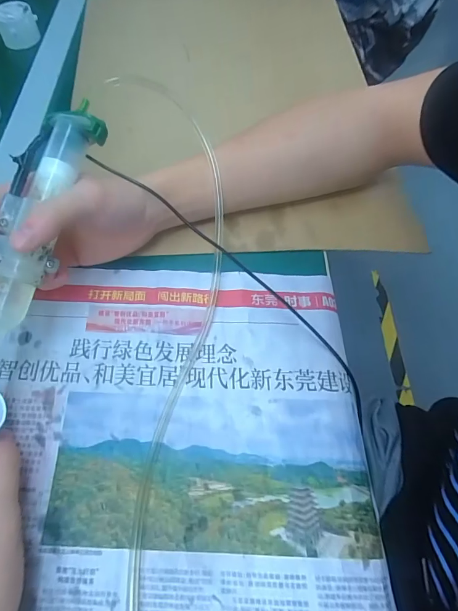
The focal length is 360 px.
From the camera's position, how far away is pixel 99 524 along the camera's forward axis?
0.763 feet

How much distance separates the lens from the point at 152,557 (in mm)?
230

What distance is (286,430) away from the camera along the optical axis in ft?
0.889

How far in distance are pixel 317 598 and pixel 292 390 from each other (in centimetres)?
11.9

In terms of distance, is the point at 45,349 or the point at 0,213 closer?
the point at 0,213

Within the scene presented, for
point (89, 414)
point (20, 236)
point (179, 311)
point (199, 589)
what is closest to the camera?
point (20, 236)

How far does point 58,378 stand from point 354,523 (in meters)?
0.224

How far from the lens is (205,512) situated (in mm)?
244

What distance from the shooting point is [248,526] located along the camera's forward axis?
0.244 meters

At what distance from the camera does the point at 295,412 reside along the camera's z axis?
0.277m

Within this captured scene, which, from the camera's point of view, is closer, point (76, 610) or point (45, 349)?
point (76, 610)

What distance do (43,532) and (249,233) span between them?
0.278m

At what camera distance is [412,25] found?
77.4 cm

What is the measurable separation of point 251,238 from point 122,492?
23.0 centimetres

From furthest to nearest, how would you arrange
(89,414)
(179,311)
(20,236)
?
(179,311) > (89,414) > (20,236)

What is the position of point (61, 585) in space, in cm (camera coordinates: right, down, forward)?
(-10.1, 16.5, 21.6)

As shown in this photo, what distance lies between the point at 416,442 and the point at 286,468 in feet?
0.868

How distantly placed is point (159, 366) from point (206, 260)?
4.09 inches

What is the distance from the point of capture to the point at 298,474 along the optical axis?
260 millimetres

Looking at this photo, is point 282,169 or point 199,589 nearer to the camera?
point 199,589

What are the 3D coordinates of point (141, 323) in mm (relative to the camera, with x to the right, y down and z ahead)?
(-74, 14, 294)

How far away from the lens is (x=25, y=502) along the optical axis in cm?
23.1

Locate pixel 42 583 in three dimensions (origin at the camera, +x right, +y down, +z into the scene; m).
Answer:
(-0.112, 0.164, 0.215)
